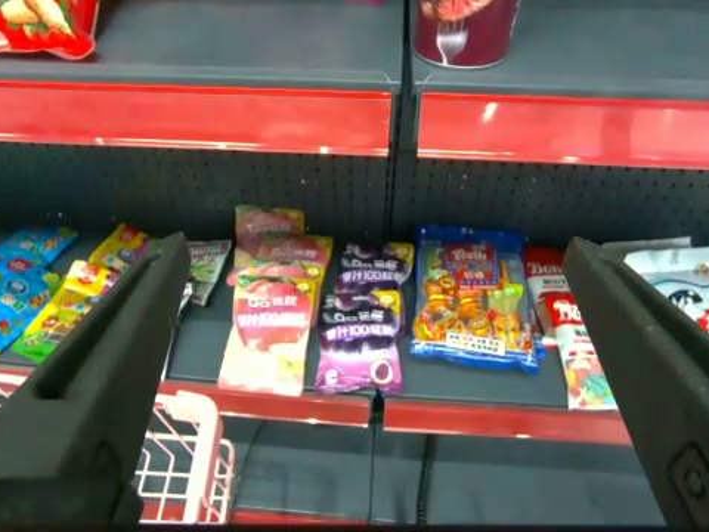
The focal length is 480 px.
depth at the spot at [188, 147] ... 38 cm
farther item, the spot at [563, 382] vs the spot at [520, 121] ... The spot at [563, 382]
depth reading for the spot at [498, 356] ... 63 cm
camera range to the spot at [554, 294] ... 69 cm
